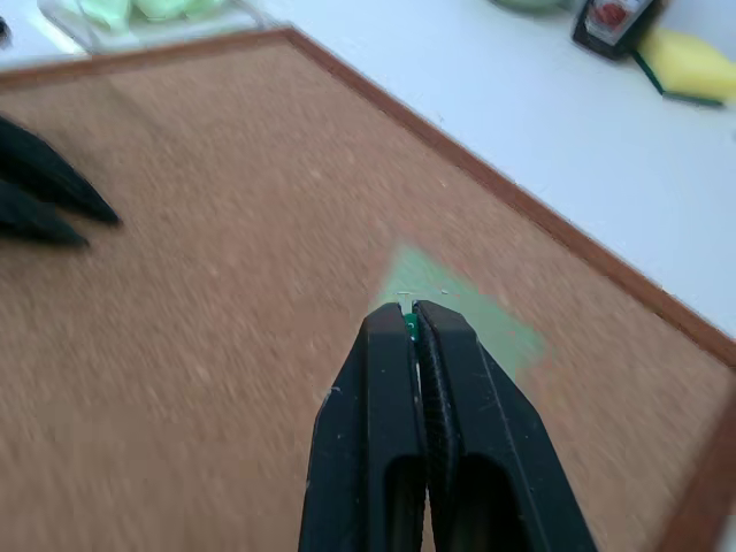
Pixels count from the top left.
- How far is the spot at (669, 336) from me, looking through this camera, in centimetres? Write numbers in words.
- Twenty-two centimetres.
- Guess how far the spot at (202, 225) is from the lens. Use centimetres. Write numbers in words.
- Twenty-one centimetres.
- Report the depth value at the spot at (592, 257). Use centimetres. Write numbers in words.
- Twenty-five centimetres.
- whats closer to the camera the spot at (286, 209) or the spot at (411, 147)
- The spot at (286, 209).
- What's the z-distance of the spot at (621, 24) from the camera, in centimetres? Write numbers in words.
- Forty-nine centimetres.
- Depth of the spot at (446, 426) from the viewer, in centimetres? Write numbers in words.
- Six centimetres.
